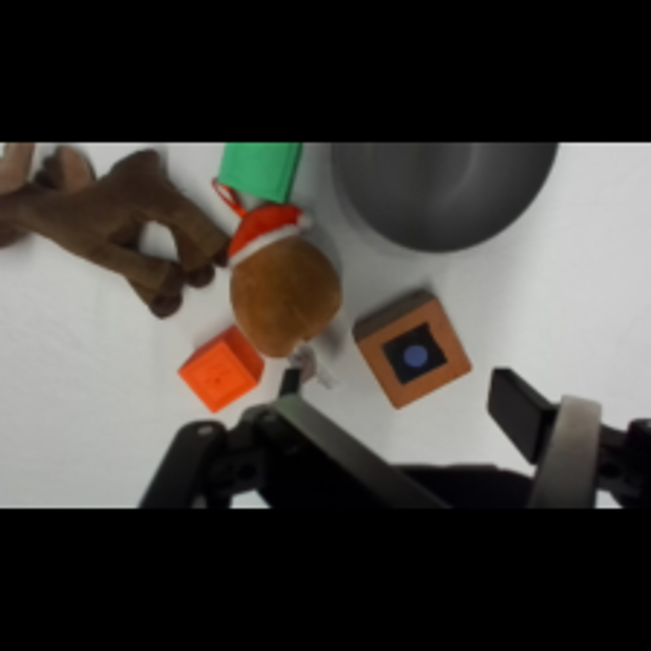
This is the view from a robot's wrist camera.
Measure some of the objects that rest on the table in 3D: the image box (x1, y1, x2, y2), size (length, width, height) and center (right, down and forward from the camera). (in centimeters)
1. brown stuffed animal: [230, 203, 343, 357], [11.6, 9.1, 8.1], [-4.2, -4.5, 32.2] cm
2. wooden block: [355, 291, 471, 410], [9.4, 8.9, 4.0], [8.7, 2.1, 36.5] cm

